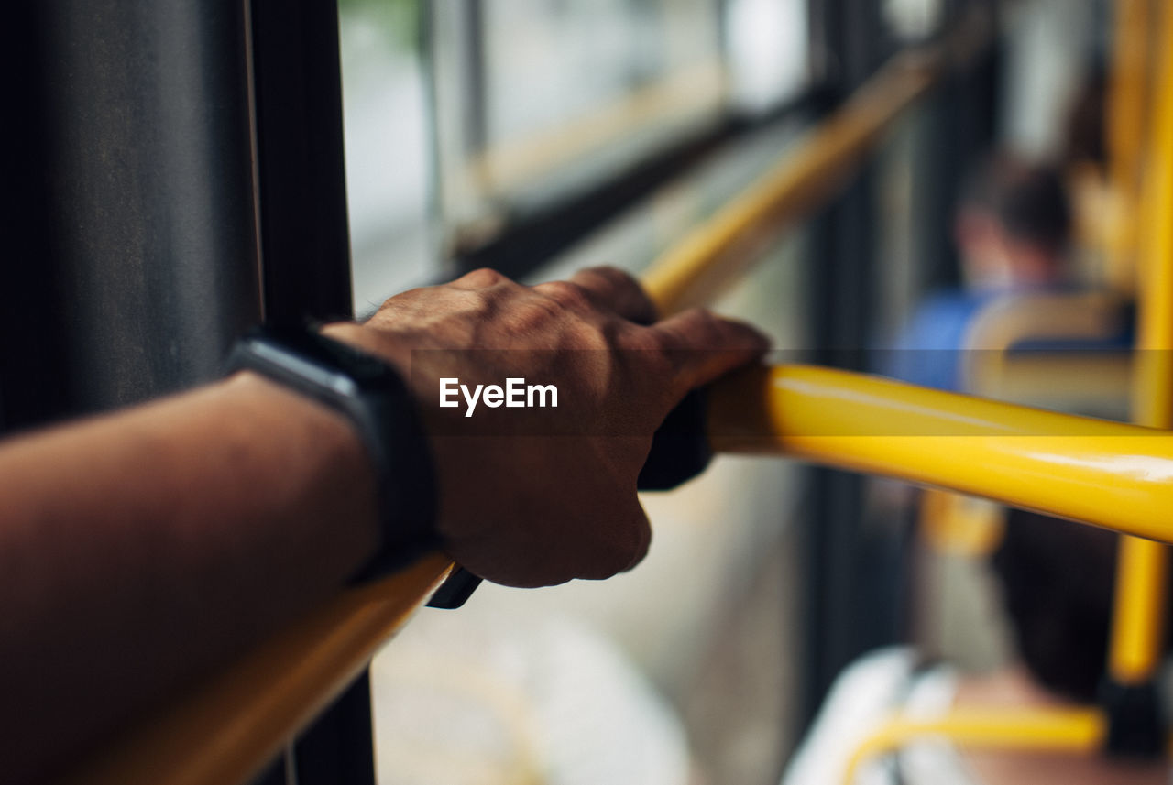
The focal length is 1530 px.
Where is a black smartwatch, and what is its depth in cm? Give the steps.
Pixel: (369, 420)
Edges: (292, 330), (438, 545)
Span in the image = √((438 - 292)² + (545 - 330)²) = 260 px
Actual span ≈ 7.0 cm
Distance = focal length × actual span / span in the image = 1530 × 7.0 / 260 = 41.2 cm
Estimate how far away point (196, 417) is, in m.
0.393
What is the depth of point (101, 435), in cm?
38.2
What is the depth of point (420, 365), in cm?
43.0
